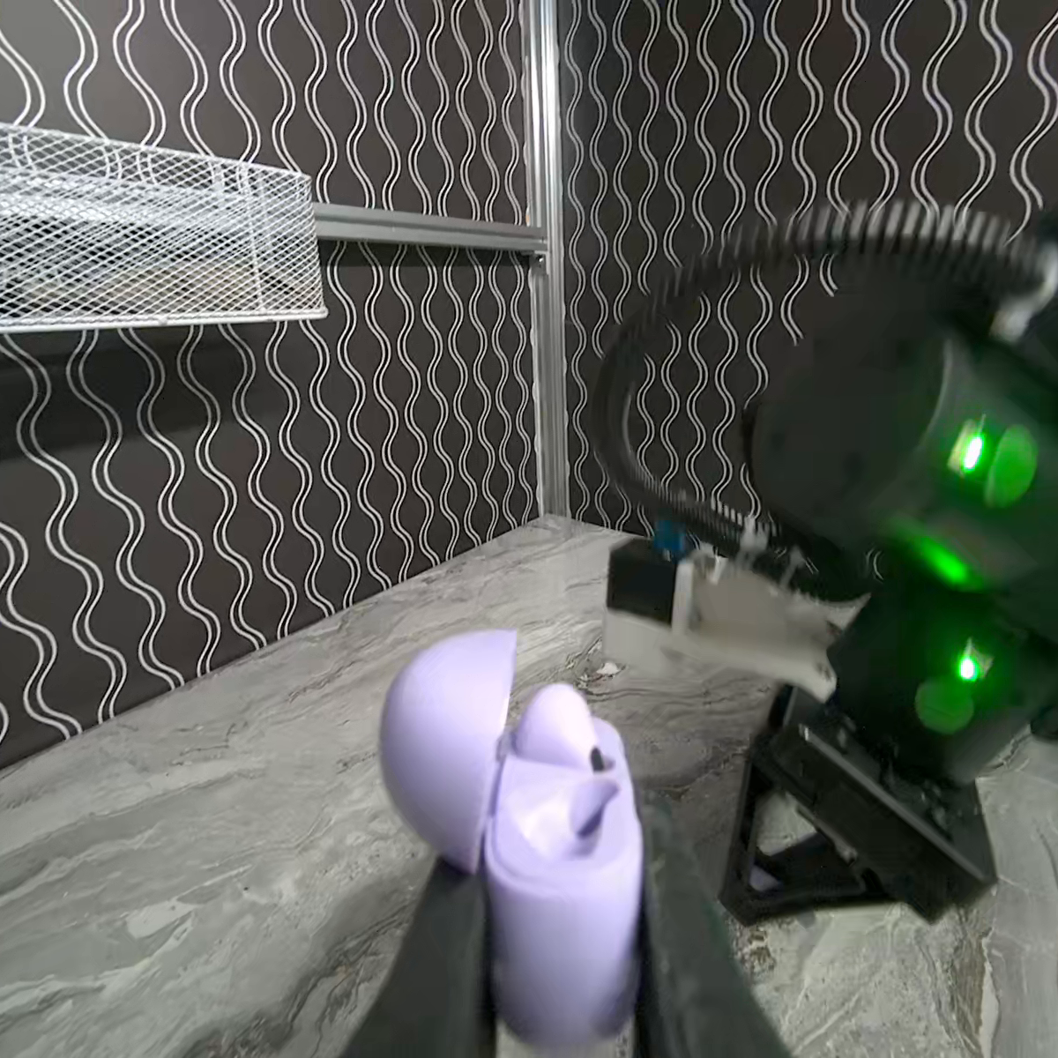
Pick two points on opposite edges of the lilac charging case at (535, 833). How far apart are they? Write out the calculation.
Actual size: about 2.2 cm
Opposite edges: (463, 870), (632, 785)
Size in pixels = sqrt((632 - 463)^2 + (870 - 785)^2) = 189 px
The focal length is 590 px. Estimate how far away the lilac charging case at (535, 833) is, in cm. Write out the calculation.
Distance from the camera = focal length * actual size / size in pixels = 590 * 2.2 / 189 = 6.9 cm
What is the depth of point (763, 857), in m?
0.245
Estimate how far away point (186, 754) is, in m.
0.463
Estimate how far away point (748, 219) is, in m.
0.718
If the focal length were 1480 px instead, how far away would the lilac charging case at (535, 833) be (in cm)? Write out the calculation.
Distance from the camera = focal length * actual size / size in pixels = 1480 * 2.2 / 189 = 17.2 cm
